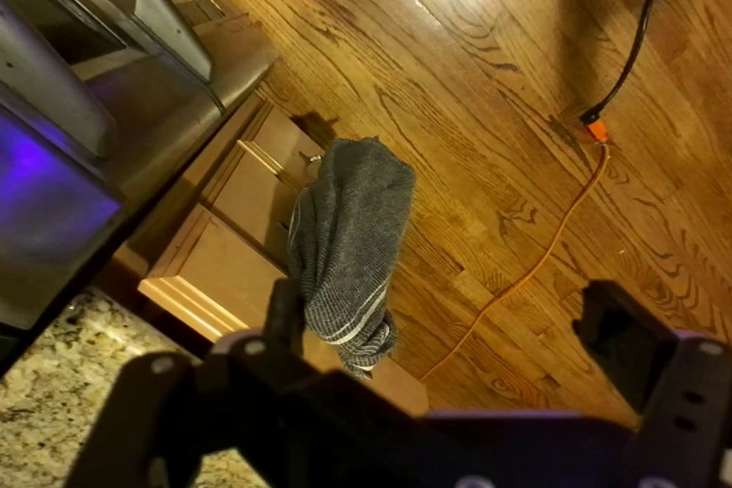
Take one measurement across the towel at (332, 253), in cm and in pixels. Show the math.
True span ~ 12.2 cm
Edge pixels: (288, 248), (396, 261)
Apparent span = sqrt((396 - 288)**2 + (261 - 248)**2) = 109 px
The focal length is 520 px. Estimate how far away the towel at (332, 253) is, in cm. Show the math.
Depth = focal length * true span / apparent span = 520 * 12.2 / 109 = 58.2 cm
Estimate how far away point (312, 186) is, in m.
0.73
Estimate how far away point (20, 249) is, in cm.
30.3
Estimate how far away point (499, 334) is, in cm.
147.8
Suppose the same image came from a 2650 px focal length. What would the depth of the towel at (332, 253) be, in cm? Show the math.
Depth = focal length * true span / apparent span = 2650 * 12.2 / 109 = 296.6 cm
